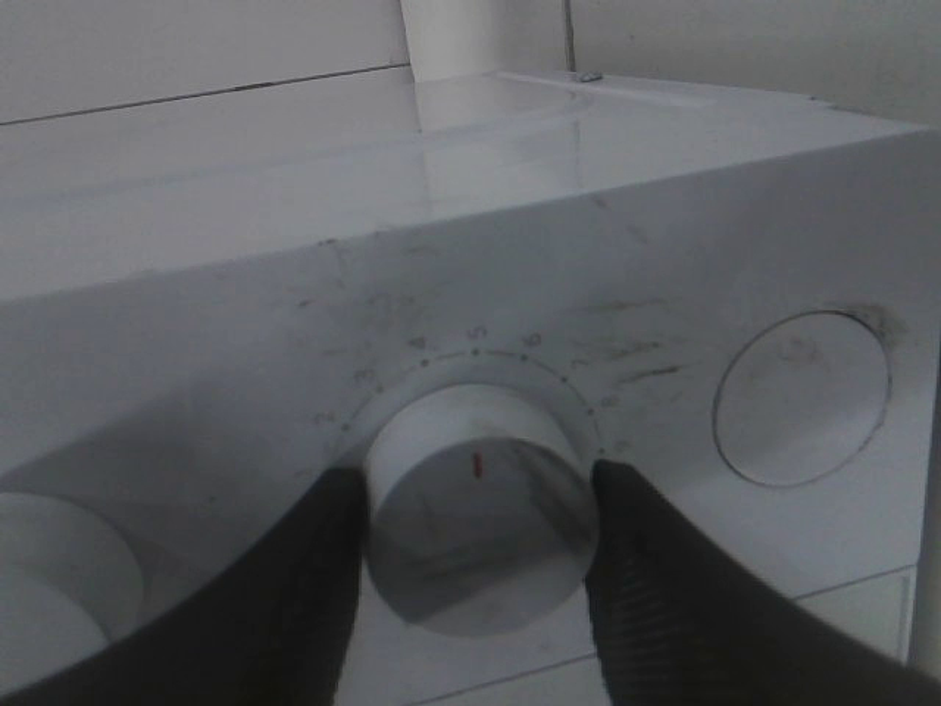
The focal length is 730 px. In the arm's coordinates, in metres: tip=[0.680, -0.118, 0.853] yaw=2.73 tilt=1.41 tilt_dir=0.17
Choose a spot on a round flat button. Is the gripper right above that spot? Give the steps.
Round flat button: at (802, 399)
Where the gripper would land: (471, 515)
Gap right in the image ≈ -0.010 m (measured parallel to the ground, though from here the point appears right of the landing spot)
Gap up in the image ≈ 0.001 m
Image right, in the arm's axes = (cos(yaw), sin(yaw)) = (cos(2.73), sin(2.73)) = (-0.916, 0.400)
Image up, in the arm's axes = (-sin(yaw), cos(yaw)) = (-0.400, -0.916)
Move = gap right × image right + gap up × image up = -0.010 × (-0.916, 0.400) + 0.001 × (-0.400, -0.916) = (0.009, -0.005) m
Goal = tip + move = (0.680, -0.118) + (0.009, -0.005) = (0.689, -0.123) m
Length of the move = √(0.009² + (-0.005)²) = 0.010 m
Lined up (within 0.02 m)? 0.010 < 0.02, so yes
